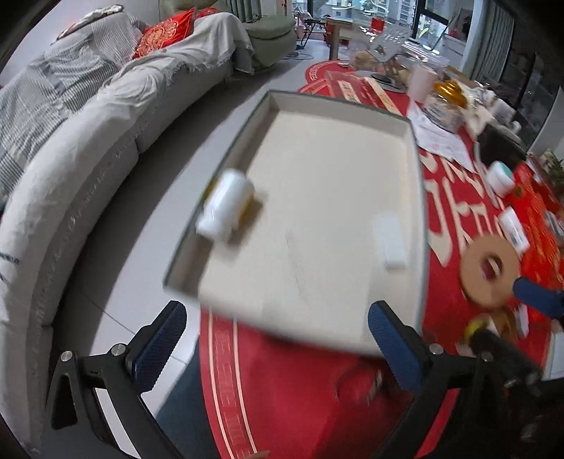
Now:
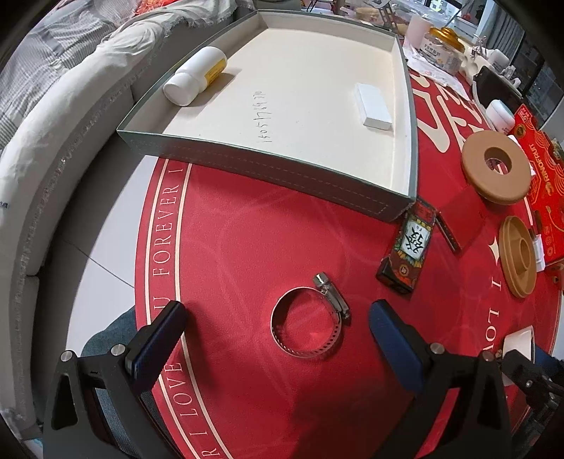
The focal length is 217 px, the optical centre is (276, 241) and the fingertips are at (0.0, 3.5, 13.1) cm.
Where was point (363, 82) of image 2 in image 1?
[382, 208]
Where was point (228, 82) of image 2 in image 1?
[258, 213]
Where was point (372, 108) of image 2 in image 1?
[391, 249]
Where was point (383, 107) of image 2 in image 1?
[400, 243]
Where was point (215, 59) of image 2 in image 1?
[243, 196]
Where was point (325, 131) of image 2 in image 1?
[352, 284]
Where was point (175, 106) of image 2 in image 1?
[208, 243]
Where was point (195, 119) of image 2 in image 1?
[234, 270]
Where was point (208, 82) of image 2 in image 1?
[239, 219]
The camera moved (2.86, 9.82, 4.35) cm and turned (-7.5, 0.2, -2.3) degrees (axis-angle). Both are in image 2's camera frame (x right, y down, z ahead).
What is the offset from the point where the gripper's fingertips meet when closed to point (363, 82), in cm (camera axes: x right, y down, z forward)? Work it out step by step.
In image 1: (382, 208)
Lens distortion: too large to triangulate
Estimated depth: about 16.3 cm
Right of the camera: about 8.8 cm
Down from the camera: about -16.1 cm
Offset = (right, down, depth) - fingertips = (8.8, -16.1, 16.3) - (0.0, 3.5, 13.1) = (8.8, -19.6, 3.2) cm
Would closing now pinch that exact spot? no
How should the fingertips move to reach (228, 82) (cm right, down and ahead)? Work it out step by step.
In image 1: (258, 213)
Lens distortion: too large to triangulate
Estimated depth: about 16.5 cm
Right of the camera: about -4.6 cm
Down from the camera: about -15.4 cm
Offset = (right, down, depth) - fingertips = (-4.6, -15.4, 16.5) - (0.0, 3.5, 13.1) = (-4.6, -18.9, 3.4) cm
Would closing now pinch that exact spot? no
